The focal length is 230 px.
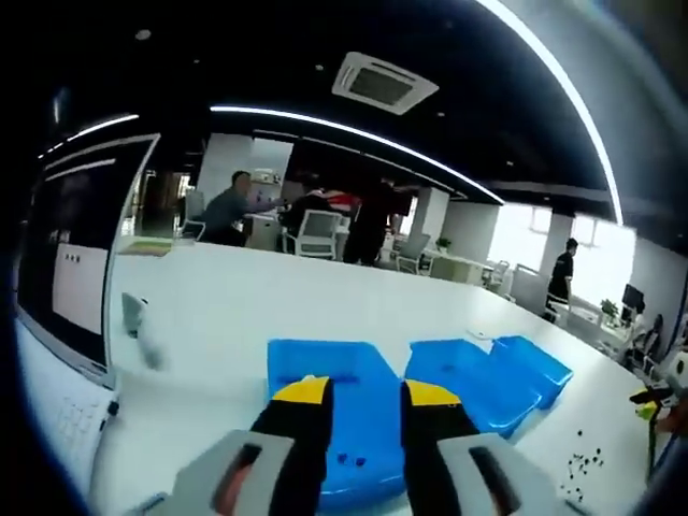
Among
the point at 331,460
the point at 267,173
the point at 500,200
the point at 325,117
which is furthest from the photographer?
the point at 500,200

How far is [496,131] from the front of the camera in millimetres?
2057

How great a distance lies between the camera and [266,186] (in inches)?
129.77

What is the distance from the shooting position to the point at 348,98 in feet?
7.322

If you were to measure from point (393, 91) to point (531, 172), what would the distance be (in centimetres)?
272.3

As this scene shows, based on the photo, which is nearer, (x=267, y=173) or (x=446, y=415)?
(x=446, y=415)

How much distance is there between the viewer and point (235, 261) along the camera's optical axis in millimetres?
622

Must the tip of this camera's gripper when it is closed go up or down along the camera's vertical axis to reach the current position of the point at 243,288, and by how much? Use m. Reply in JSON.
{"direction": "up", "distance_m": 0.030}

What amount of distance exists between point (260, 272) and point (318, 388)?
0.556 m

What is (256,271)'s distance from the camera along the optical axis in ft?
1.913

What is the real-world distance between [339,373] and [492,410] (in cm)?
22.1

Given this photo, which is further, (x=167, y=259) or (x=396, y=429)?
(x=167, y=259)

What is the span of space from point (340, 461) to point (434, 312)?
0.521 meters

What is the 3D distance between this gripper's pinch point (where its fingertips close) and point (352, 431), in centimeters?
11.4

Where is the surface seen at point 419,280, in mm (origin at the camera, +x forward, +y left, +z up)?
(1009, -273, -4)

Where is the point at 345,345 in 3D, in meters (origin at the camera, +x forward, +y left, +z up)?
(0.251, 0.016, -0.076)

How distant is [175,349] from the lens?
207 mm

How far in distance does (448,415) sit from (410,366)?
0.225 m

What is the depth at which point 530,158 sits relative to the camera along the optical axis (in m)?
2.293

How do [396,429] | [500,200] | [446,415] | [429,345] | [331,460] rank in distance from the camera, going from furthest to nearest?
1. [500,200]
2. [429,345]
3. [396,429]
4. [331,460]
5. [446,415]

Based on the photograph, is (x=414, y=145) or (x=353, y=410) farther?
(x=414, y=145)

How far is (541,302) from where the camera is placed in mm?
1709

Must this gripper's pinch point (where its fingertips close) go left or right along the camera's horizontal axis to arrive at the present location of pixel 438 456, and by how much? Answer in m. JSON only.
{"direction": "right", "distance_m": 0.026}

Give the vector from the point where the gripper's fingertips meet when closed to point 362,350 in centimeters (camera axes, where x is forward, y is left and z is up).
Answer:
(13.2, -0.6, -3.4)

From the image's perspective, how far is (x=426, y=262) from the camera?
4476 millimetres

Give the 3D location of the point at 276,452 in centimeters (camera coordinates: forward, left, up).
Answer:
(5.0, 2.5, -5.2)

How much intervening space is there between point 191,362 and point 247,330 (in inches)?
4.52
